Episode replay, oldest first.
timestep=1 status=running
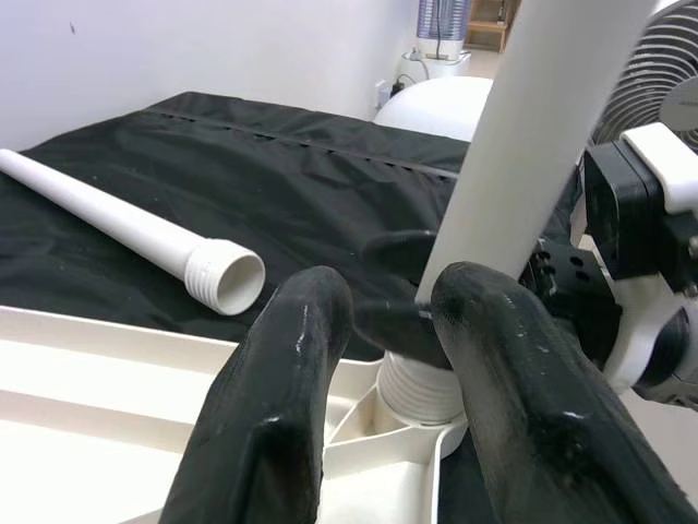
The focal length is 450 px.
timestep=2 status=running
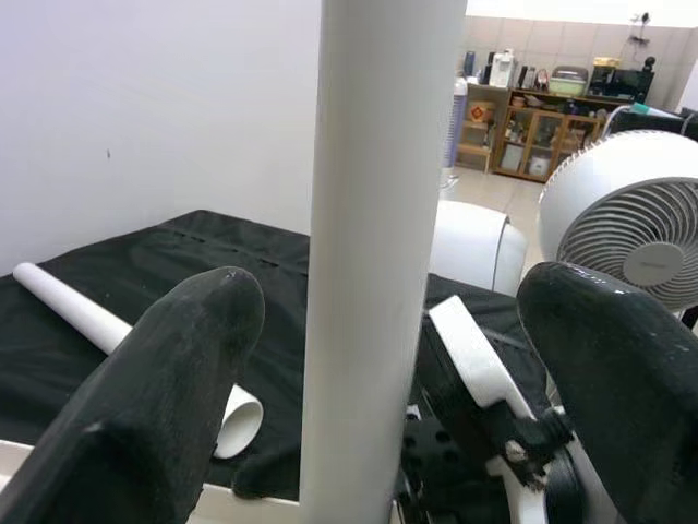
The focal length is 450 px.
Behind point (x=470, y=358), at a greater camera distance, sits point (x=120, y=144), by 18 inches.
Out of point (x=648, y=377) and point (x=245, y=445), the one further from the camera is point (x=245, y=445).
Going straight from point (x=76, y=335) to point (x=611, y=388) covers 18 inches.
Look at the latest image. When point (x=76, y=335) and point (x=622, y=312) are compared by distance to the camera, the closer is point (x=622, y=312).
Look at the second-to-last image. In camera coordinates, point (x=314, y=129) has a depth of 21 inches.
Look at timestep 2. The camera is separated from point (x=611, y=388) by 3 inches.
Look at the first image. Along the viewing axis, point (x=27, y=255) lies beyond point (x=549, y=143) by 7 inches.
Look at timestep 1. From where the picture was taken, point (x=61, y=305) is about 12 inches away.
